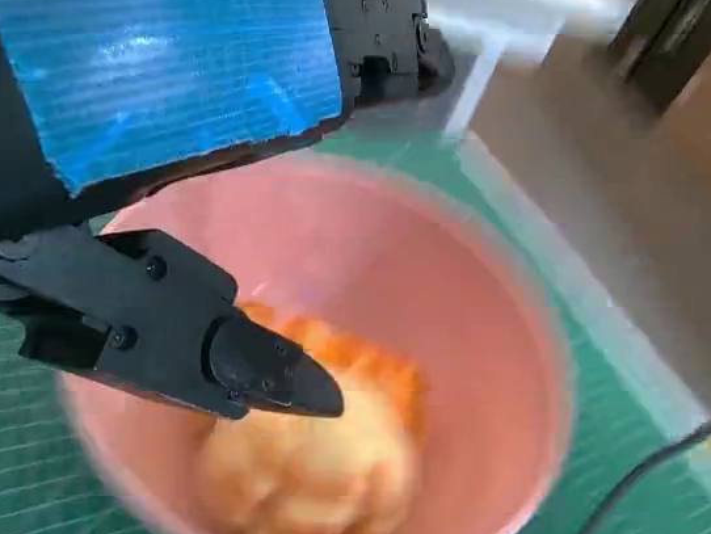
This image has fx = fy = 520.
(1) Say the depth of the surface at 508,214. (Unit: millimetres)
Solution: 478 mm
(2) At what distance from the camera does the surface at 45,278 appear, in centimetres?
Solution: 6.6 cm
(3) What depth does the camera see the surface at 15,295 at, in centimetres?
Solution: 6.6 cm
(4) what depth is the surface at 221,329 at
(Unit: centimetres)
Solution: 9.0 cm
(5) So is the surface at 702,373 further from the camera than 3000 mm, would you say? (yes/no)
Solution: no
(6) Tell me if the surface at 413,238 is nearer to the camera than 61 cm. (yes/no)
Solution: yes
